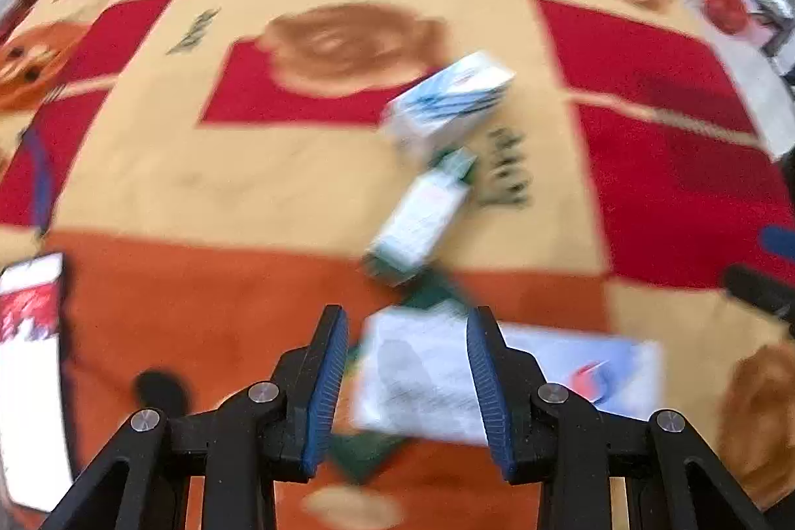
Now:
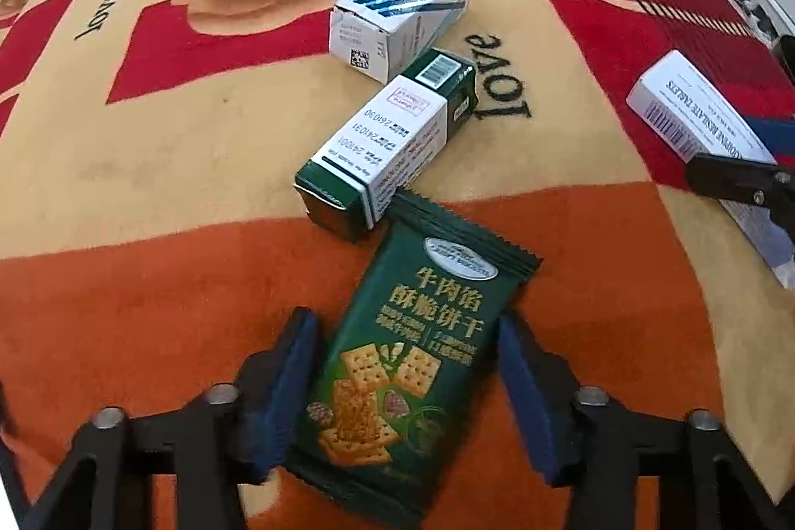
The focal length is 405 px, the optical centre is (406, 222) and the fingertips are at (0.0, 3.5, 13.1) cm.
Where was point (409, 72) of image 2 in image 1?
[442, 164]
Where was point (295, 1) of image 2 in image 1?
[363, 72]
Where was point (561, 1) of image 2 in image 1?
[581, 107]
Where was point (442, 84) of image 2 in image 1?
[464, 176]
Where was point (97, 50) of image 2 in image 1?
[188, 72]
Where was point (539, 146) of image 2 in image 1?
[524, 236]
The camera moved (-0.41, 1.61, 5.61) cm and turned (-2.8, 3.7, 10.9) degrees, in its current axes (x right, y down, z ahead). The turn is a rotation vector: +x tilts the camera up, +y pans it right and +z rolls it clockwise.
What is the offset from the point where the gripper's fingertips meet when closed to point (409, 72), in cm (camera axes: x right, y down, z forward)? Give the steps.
Same point in image 1: (442, 164)
Lens distortion: too large to triangulate
Depth by eye ≈ 13.3 cm
Right of the camera ≈ 0.1 cm
Down from the camera ≈ -5.2 cm
Offset = (right, down, depth) - fingertips = (0.1, -5.2, 13.3) - (0.0, 3.5, 13.1) = (0.1, -8.7, 0.2) cm
Between the fingers? no
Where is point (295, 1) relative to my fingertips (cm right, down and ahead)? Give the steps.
Same point in image 1: (363, 72)
Lens distortion: too large to triangulate
Depth by eye ≈ 18.4 cm
Right of the camera ≈ -5.8 cm
Down from the camera ≈ -11.6 cm
Offset = (right, down, depth) - fingertips = (-5.8, -11.6, 18.4) - (0.0, 3.5, 13.1) = (-5.8, -15.1, 5.3) cm
Between the fingers? no
